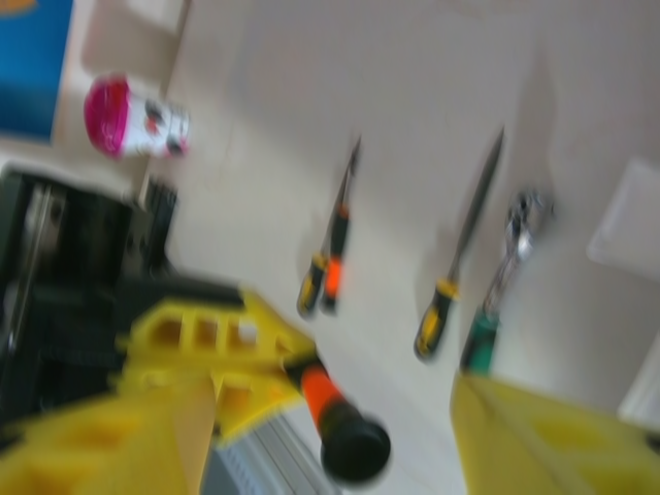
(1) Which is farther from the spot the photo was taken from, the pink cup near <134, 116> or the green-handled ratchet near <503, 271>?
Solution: pink cup
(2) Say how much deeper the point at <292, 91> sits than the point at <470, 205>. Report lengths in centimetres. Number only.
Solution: 13.0
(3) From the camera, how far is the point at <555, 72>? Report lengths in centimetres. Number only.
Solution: 25.7
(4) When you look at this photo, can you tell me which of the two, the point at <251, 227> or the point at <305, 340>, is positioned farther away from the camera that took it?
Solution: point at <251, 227>
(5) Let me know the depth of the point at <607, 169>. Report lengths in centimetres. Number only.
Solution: 23.8
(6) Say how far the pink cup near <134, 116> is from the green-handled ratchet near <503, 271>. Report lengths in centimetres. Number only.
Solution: 46.4
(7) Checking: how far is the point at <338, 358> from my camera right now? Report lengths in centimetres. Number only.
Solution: 38.0
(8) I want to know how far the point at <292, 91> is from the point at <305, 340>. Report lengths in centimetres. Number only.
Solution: 34.4
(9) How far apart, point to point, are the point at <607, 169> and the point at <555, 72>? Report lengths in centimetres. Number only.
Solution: 7.2
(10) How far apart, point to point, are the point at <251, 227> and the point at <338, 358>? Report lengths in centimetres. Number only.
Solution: 18.5
